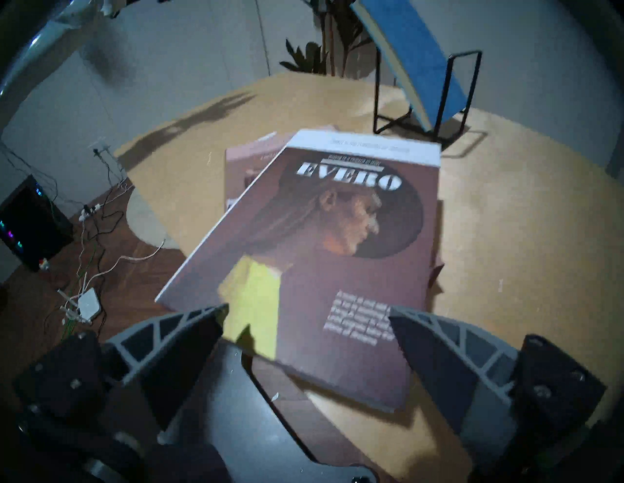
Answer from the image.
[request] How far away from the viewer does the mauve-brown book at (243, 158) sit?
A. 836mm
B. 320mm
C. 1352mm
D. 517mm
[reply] B. 320mm
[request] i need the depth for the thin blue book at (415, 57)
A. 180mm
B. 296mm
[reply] B. 296mm
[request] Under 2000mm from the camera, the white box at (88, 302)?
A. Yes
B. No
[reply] A. Yes
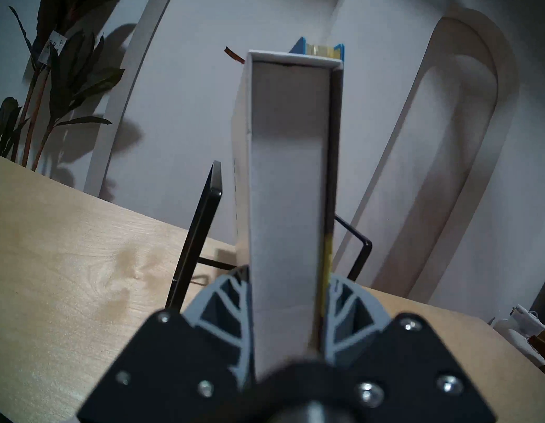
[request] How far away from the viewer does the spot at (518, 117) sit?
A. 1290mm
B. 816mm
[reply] A. 1290mm
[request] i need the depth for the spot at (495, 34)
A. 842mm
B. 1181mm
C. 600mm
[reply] B. 1181mm
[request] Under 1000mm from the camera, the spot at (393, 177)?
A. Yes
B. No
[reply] B. No
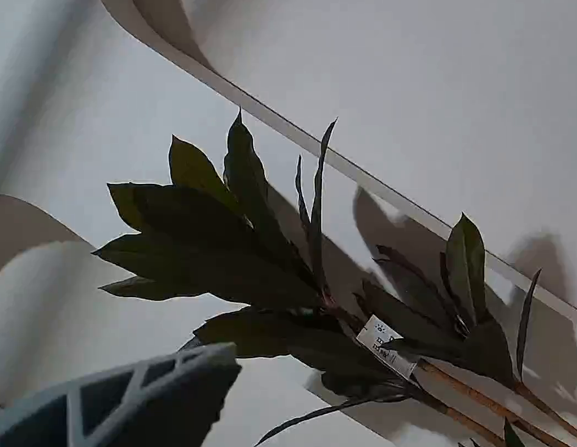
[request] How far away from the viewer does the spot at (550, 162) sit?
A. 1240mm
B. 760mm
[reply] A. 1240mm
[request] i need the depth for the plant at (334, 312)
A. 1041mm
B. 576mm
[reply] A. 1041mm
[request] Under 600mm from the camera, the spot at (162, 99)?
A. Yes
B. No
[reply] B. No
